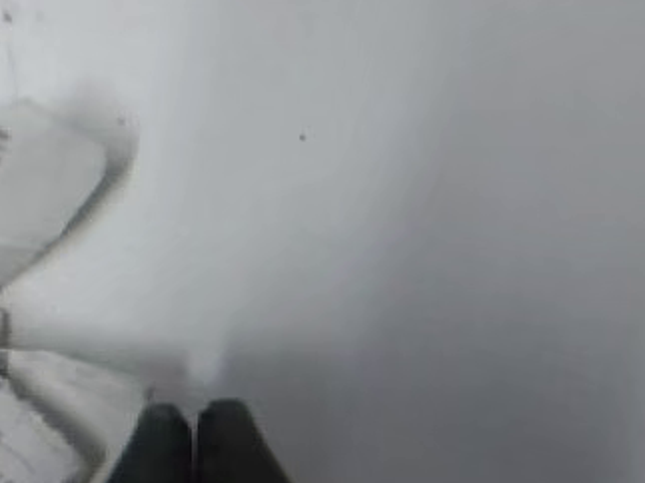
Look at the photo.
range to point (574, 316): 163 millimeters.
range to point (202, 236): 152 millimeters.
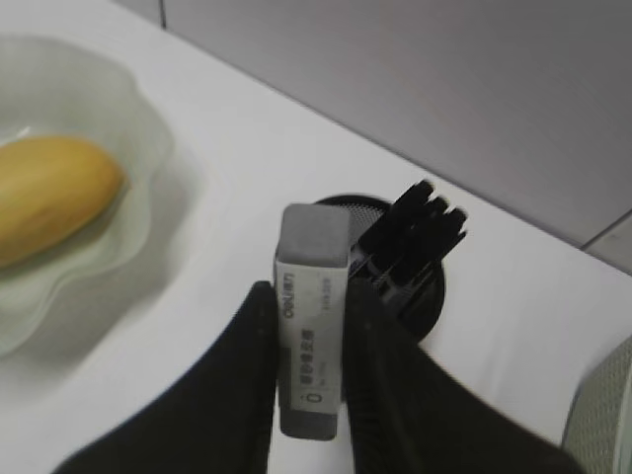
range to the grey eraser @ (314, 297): 106 millimeters.
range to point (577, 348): 317 millimeters.
